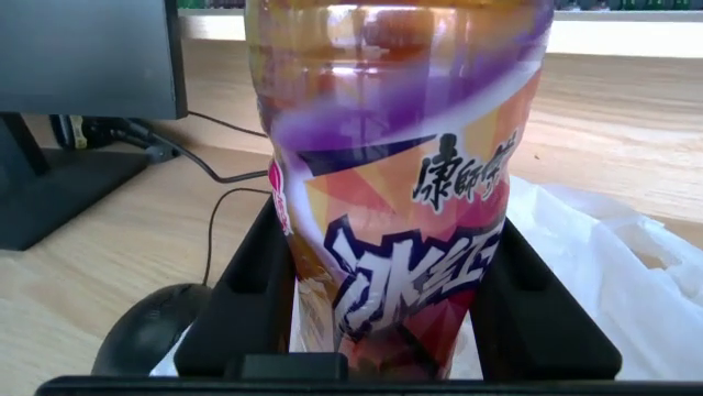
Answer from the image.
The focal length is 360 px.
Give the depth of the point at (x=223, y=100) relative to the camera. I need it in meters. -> about 0.464 meters
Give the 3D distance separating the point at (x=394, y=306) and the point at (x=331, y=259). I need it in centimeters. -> about 1.8 centimeters
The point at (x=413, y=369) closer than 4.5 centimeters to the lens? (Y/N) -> N
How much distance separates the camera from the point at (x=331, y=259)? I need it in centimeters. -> about 7.6 centimeters
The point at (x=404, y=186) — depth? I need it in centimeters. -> about 6.5 centimeters
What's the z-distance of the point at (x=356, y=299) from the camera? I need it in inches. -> about 3.2 inches
